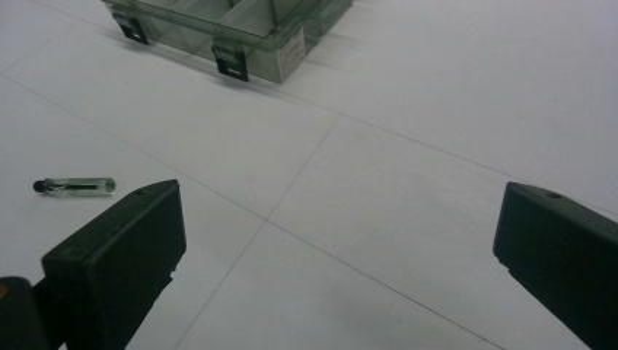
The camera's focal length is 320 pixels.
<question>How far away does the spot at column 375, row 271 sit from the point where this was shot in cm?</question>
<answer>16.5 centimeters</answer>
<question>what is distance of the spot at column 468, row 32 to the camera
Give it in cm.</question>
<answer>26.2 centimeters</answer>
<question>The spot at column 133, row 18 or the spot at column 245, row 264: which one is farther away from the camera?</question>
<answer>the spot at column 133, row 18</answer>
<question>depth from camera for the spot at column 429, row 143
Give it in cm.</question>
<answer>20.5 centimeters</answer>
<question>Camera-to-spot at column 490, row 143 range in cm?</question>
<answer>20.2 centimeters</answer>
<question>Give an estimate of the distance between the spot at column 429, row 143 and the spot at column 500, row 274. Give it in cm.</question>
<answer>8.7 centimeters</answer>
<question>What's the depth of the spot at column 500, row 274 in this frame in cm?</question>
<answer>15.9 centimeters</answer>
